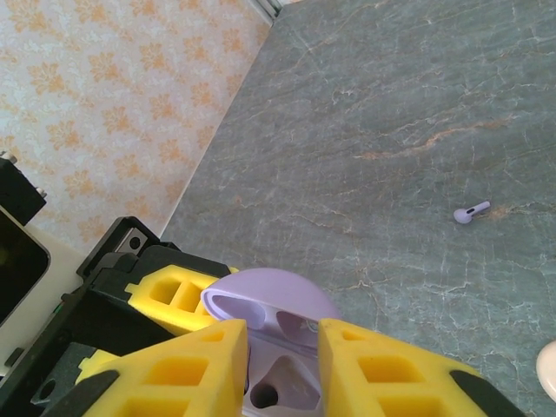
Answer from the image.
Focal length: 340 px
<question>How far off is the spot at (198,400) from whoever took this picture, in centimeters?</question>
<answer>5.4 centimeters</answer>
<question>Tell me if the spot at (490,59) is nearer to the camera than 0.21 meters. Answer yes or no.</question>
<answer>no</answer>
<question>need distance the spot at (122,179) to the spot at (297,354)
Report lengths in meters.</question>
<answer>0.684 meters</answer>
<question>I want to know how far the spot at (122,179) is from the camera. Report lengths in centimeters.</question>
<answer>69.2 centimeters</answer>
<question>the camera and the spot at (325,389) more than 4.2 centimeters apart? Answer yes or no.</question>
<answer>yes</answer>
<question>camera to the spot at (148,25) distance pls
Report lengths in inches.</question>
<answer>25.4 inches</answer>
